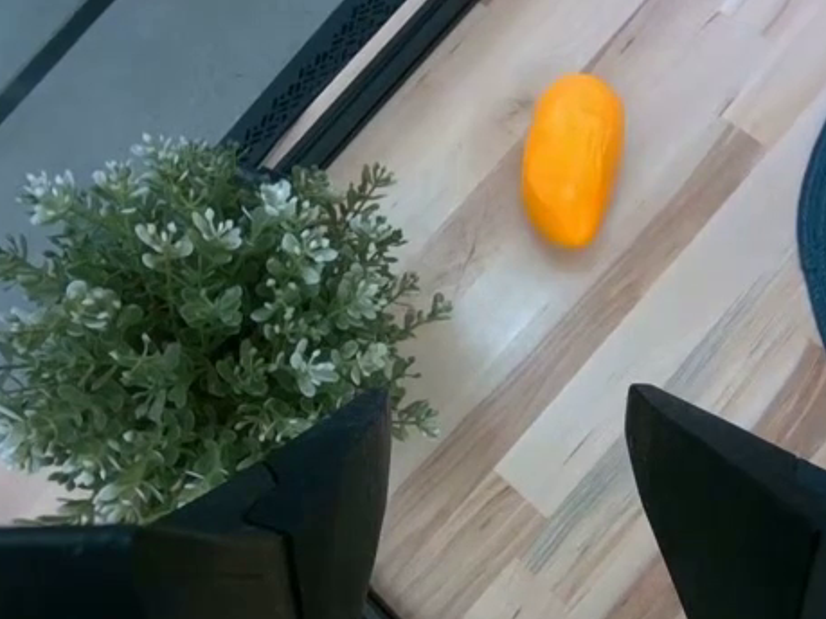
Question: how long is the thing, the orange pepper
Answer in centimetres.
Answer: about 11 centimetres

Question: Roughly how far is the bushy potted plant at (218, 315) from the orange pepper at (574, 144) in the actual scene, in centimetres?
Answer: about 23 centimetres

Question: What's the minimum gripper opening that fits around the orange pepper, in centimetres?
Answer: about 5 centimetres

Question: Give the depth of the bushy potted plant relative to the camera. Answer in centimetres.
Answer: about 20 centimetres

